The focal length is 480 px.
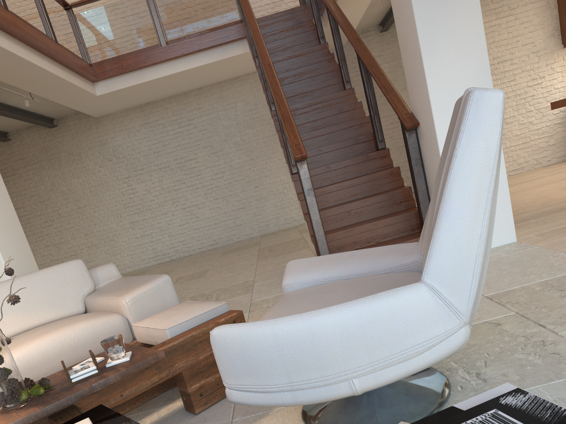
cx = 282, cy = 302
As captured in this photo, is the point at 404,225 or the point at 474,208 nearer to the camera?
the point at 474,208

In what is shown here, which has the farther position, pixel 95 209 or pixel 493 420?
pixel 95 209

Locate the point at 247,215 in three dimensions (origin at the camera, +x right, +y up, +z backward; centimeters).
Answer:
(-68, 166, -929)

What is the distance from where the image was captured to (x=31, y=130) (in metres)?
8.82

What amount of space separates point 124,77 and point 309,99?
3.32 m

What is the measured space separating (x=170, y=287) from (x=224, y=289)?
1.85 meters

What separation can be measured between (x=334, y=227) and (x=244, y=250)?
3460 mm

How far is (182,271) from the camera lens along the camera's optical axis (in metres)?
7.26

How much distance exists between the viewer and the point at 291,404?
1400 millimetres

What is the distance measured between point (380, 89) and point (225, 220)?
17.6ft

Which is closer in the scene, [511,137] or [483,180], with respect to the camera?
[483,180]

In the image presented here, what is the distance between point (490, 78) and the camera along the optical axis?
11.0 feet

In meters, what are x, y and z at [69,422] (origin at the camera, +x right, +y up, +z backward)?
(-0.69, -0.39, -1.55)

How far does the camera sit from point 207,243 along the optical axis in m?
9.40

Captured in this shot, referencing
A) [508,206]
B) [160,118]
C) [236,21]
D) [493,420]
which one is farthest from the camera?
[160,118]

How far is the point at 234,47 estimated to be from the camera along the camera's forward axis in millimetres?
7302

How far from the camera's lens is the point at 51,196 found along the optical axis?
9103 millimetres

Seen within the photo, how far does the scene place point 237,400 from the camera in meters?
1.45

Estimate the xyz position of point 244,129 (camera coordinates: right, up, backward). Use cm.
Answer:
(-72, 319, -891)

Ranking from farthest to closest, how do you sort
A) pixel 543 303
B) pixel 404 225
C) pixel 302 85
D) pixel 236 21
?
pixel 236 21 > pixel 302 85 > pixel 404 225 > pixel 543 303

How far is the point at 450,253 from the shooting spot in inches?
53.2

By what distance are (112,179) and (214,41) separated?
10.8 feet

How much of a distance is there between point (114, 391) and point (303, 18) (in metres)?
6.75
